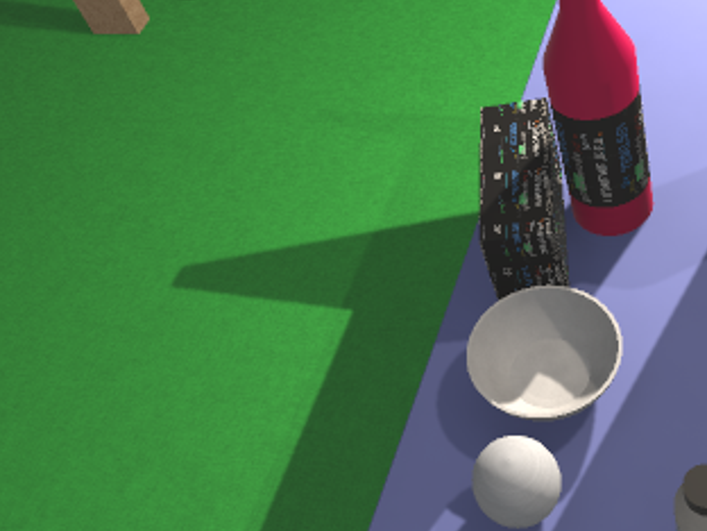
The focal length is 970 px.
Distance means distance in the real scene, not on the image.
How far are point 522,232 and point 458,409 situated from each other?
0.160m

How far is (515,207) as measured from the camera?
0.818m

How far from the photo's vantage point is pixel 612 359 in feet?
2.553

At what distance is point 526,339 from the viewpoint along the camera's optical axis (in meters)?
0.838

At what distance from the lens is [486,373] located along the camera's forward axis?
813mm

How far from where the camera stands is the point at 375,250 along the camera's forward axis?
7.114ft

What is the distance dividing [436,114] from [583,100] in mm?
1645

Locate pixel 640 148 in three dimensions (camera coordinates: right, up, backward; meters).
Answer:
(0.249, 0.101, -0.821)

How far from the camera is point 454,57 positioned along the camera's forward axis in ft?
8.235

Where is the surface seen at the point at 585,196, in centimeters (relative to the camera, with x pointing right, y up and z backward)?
(21.0, 6.2, -85.9)

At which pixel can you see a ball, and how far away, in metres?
[515,482], 0.700 metres

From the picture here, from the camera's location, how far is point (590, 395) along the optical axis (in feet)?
2.554

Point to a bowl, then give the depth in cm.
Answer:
(544, 352), 82.8 cm

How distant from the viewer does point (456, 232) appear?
2.128 meters
